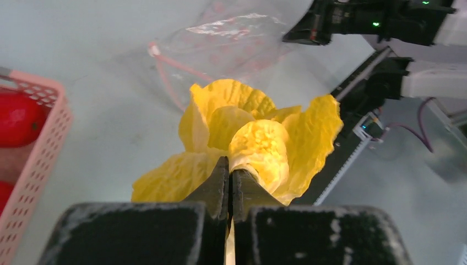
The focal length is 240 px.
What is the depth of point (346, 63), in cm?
64.9
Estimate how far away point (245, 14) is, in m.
0.585
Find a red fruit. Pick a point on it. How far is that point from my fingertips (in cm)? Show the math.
Where the fingertips would meet: at (231, 161), depth ~ 14.9 cm
Red fruit: at (23, 116), depth ~ 30.2 cm
Forward = object depth - fingertip depth = 30.2 - 14.9 = 15.3 cm
Right of the fingertips ~ -27.0 cm
Down from the fingertips ~ -3.9 cm
Distance = sqrt(forward**2 + right**2 + down**2) = sqrt(15.3**2 + (-27.0)**2 + (-3.9)**2) = 31.3 cm
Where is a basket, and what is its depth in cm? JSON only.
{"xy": [43, 89], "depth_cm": 31.1}
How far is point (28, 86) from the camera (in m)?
0.308
